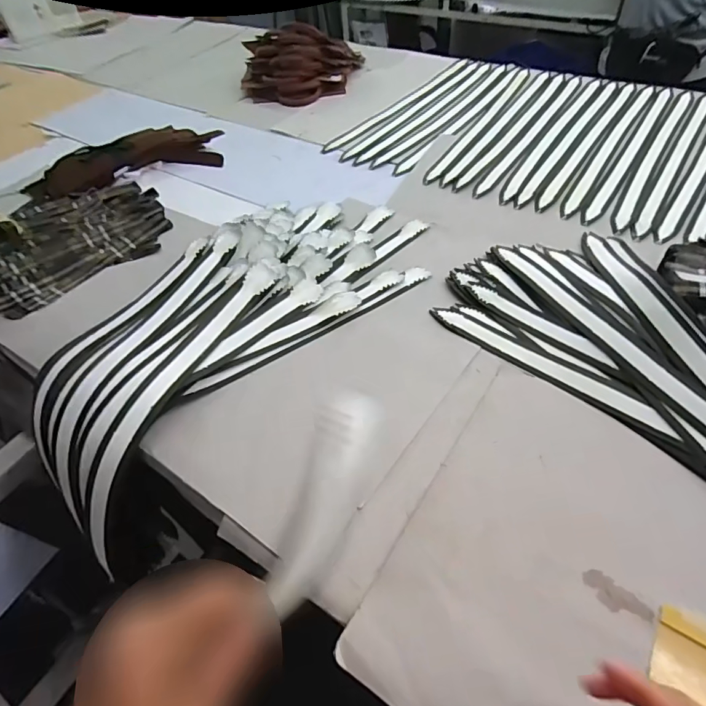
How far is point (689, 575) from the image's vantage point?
0.403 metres

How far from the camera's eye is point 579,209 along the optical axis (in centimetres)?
78.8

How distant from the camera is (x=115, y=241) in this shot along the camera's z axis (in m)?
0.797

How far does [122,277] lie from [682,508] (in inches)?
31.70

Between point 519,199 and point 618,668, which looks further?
point 519,199

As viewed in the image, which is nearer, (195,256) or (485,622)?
(485,622)

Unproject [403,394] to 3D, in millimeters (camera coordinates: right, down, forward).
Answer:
(60, 49, 553)

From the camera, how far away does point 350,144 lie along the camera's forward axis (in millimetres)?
1026

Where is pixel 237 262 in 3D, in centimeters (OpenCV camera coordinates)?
(-16.8, -13.1, 67.8)

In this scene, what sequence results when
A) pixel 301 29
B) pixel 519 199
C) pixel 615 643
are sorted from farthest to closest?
pixel 301 29
pixel 519 199
pixel 615 643

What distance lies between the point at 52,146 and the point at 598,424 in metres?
1.349

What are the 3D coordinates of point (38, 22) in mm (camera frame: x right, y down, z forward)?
(-1258, -1322, 1858)

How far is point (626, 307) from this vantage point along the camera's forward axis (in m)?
0.563

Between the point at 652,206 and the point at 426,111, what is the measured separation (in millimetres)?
571

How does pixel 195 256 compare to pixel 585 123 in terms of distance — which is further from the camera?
pixel 585 123

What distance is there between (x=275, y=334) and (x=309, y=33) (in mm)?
994

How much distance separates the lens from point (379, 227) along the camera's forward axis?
2.607 feet

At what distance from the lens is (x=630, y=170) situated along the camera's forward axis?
863 mm

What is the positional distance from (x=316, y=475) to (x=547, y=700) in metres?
0.257

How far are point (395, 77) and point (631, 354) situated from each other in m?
1.072

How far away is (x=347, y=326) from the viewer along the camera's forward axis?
627 millimetres

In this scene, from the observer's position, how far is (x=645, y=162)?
87.9 cm

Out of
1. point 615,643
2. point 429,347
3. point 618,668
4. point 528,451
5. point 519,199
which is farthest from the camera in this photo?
point 519,199
